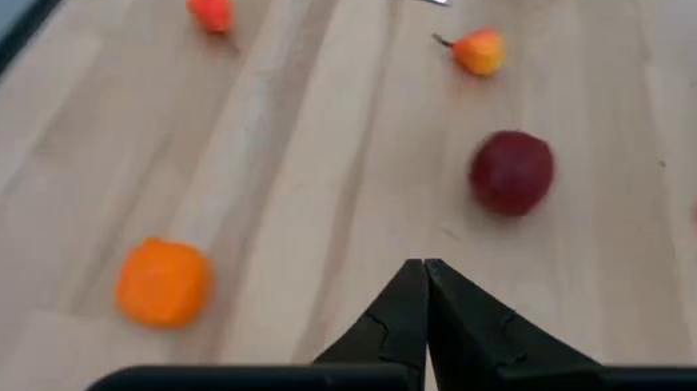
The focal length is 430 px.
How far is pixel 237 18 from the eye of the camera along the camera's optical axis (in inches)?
12.44

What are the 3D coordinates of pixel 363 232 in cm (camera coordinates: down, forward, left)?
(2.1, 23.7, -0.9)

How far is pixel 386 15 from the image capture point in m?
0.32

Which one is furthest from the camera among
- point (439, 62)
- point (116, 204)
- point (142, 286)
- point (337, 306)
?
point (439, 62)

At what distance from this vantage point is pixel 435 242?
0.23 meters

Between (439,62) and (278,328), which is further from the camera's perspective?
(439,62)

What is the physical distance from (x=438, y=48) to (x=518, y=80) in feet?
0.20

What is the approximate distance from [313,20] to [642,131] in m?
0.24

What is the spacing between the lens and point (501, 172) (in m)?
0.22

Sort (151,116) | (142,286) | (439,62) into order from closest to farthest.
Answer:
1. (142,286)
2. (151,116)
3. (439,62)

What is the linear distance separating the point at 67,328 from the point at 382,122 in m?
0.20

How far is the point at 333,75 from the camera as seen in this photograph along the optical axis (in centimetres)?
29.2

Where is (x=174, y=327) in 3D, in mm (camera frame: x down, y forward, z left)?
(63, 210, 83)

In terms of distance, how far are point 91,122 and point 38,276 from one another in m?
0.10

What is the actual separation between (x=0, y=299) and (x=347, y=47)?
24.4cm

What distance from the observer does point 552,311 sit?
216 mm

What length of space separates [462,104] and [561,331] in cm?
15.2

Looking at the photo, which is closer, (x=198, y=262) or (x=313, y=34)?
(x=198, y=262)

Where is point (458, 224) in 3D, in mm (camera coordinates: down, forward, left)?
(17, 240, -63)

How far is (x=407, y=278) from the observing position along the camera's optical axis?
0.297 feet

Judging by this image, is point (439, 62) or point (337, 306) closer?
point (337, 306)

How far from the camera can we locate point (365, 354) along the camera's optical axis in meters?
0.06

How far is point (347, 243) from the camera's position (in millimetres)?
233
